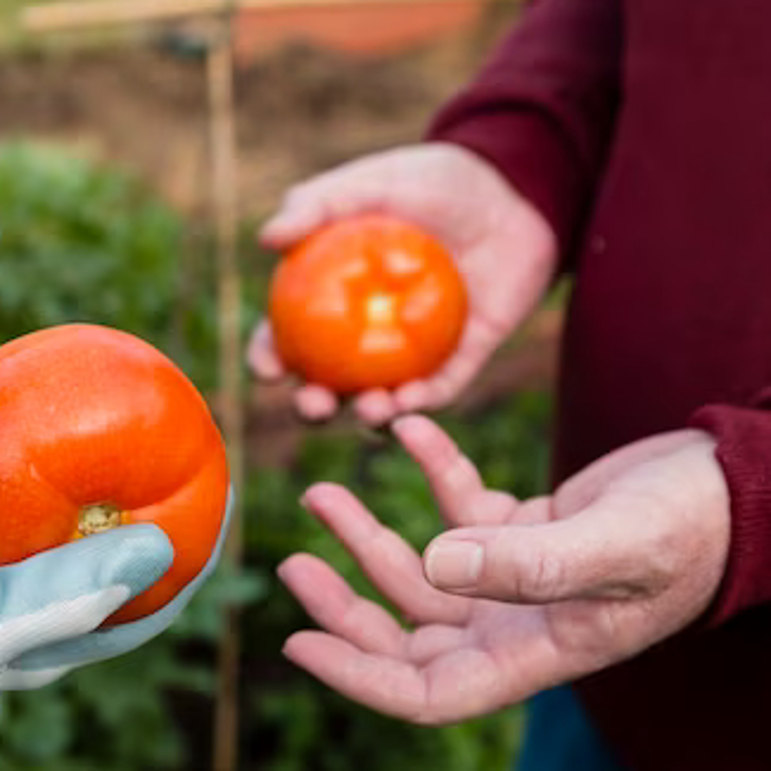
(1) what is distance of the ripe tomato at (77, 454) to the camera
Measure in centimetres. Roughly is fine. Don't use digits.
Solution: fifty-nine centimetres
(2) I'm trying to figure out if the tomato in open palm at (366, 304) or the surface at (553, 625) is closer to the camera. Which?
Solution: the surface at (553, 625)
(3) How much distance separates the camera from the surface at (750, 171) (centimetres)? Roughly is fine. Don't use digits.
Solution: sixty-five centimetres
(4) how far between the tomato in open palm at (366, 304) and the ripe tomato at (77, 454)
Measure in centimetres. Roughly is fine. Don't use digits.
Solution: twenty centimetres
(5) Compute the norm of the vector from the surface at (546, 651) to the surface at (750, 171). Measure in centimetres. Roughly is fine. Don't use digits.
Solution: eighteen centimetres
